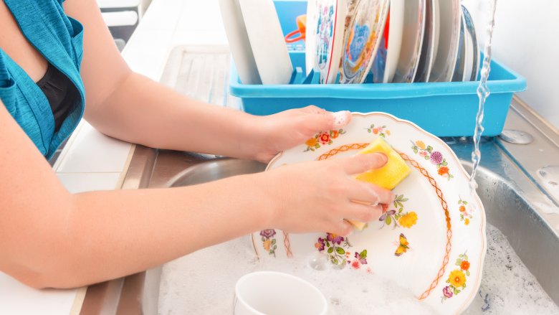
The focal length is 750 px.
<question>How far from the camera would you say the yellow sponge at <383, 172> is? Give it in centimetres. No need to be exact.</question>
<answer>Around 81cm.</answer>
